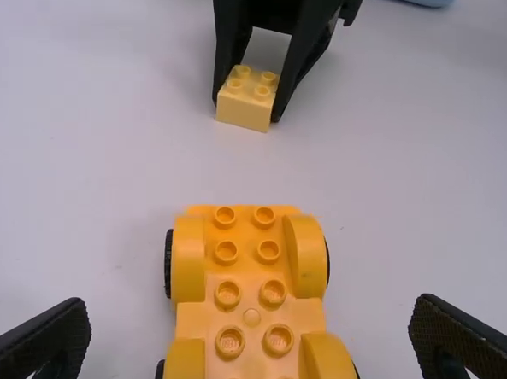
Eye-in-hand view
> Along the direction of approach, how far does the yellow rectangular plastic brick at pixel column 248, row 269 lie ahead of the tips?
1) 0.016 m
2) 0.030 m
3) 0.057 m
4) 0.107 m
2) 0.030 m
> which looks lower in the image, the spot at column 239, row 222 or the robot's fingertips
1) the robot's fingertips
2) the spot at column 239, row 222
1) the robot's fingertips
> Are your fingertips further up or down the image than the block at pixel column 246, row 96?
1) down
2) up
1) down
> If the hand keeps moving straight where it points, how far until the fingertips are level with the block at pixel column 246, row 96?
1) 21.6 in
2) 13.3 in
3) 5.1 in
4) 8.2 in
3) 5.1 in
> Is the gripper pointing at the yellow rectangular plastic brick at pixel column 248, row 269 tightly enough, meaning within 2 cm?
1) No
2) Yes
2) Yes
